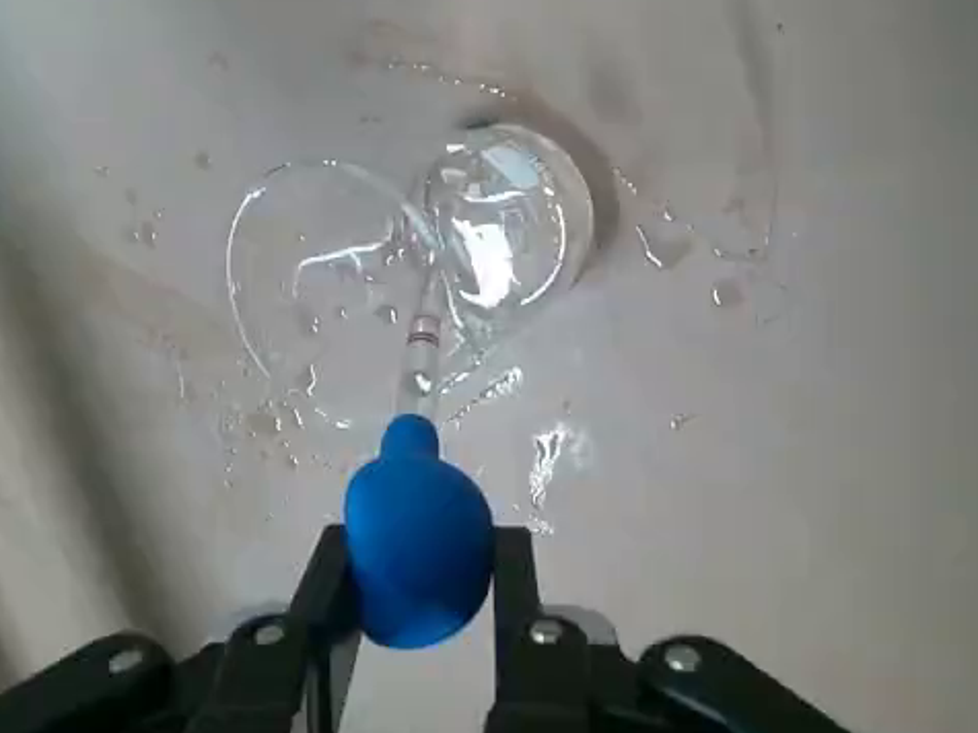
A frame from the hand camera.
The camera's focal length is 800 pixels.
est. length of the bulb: 5 cm
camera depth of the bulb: 13 cm
